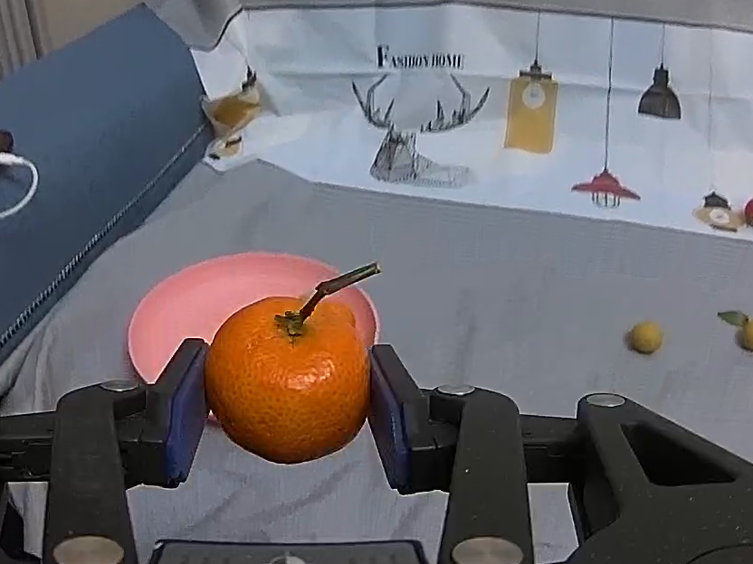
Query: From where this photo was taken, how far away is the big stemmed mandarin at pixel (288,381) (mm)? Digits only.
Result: 120
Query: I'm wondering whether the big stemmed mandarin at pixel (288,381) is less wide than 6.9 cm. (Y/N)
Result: Y.
